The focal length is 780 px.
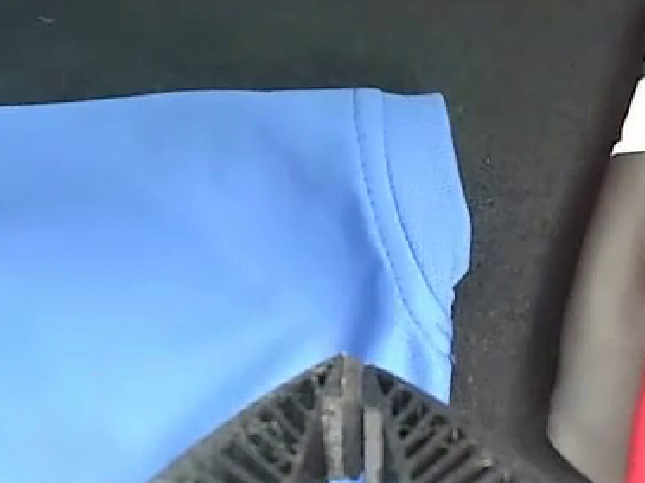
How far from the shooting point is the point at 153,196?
0.735 feet

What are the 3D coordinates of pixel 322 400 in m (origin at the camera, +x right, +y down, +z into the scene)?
(0.000, 0.024, 0.121)

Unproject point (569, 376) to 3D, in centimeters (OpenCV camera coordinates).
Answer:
(6.8, 3.7, 21.0)

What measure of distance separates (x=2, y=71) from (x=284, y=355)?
11.4 centimetres

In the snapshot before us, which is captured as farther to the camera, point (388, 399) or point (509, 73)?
point (509, 73)

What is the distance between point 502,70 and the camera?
22.4 centimetres

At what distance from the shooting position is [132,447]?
0.221m

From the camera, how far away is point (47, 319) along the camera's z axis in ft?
0.734

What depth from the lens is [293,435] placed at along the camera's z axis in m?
0.111

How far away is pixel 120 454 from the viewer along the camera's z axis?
0.726ft

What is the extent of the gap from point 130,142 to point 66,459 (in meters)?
0.089

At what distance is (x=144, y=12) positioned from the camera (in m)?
0.231

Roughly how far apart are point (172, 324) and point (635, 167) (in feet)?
0.441

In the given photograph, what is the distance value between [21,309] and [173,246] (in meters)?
0.044

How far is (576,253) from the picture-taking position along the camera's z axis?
22.2 cm

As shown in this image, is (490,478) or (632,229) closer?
(490,478)

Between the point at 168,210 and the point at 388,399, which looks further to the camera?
the point at 168,210

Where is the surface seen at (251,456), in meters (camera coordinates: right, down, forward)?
(-0.009, 0.028, 0.103)

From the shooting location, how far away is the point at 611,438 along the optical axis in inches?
7.96

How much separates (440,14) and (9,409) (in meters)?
0.164

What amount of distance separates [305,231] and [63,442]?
8.8cm
